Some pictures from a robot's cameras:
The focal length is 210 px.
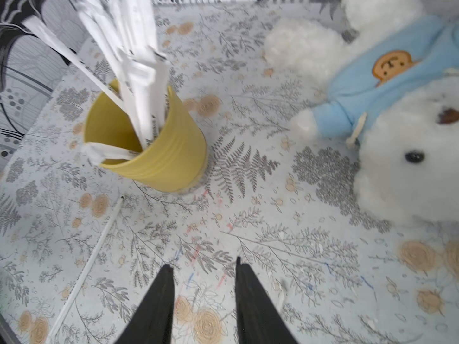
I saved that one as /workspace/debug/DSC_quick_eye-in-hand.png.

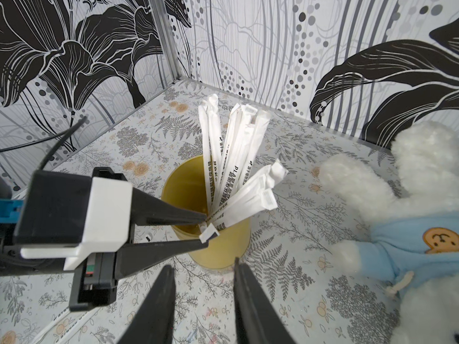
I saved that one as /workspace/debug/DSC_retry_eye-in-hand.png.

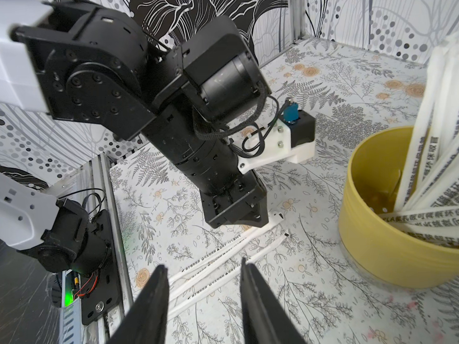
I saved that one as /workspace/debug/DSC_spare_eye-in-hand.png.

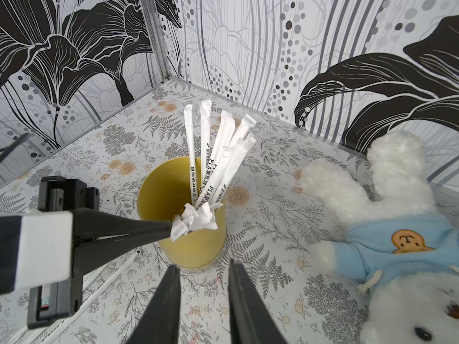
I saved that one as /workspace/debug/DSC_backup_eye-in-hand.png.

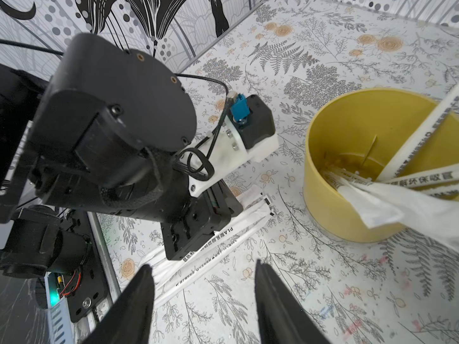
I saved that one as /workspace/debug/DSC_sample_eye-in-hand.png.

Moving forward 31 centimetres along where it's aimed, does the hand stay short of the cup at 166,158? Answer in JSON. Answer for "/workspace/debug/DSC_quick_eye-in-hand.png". {"estimate": false}
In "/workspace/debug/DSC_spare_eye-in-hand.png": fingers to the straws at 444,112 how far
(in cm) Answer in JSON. {"estimate_cm": 24.8}
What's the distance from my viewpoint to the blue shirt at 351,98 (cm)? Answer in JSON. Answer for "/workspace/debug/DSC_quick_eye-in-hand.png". {"estimate_cm": 24.4}
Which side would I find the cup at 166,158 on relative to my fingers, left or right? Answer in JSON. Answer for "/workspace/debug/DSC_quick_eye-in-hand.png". {"estimate": "left"}
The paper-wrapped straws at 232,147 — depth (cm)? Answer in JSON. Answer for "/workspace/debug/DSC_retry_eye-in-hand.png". {"estimate_cm": 27.0}
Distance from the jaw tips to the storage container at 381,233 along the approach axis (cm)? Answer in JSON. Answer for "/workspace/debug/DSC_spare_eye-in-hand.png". {"estimate_cm": 6.9}
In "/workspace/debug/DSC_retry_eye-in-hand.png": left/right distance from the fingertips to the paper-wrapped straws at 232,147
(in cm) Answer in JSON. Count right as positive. {"right_cm": 3.3}
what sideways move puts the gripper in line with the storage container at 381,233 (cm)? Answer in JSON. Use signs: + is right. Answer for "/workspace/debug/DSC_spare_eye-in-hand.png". {"right_cm": 14.5}
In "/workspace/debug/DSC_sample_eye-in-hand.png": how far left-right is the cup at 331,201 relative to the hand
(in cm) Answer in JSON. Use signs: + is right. {"right_cm": 11.0}
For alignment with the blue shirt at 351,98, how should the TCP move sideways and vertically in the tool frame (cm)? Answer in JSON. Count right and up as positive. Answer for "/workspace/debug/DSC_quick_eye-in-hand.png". {"right_cm": 16.6, "up_cm": 3.2}
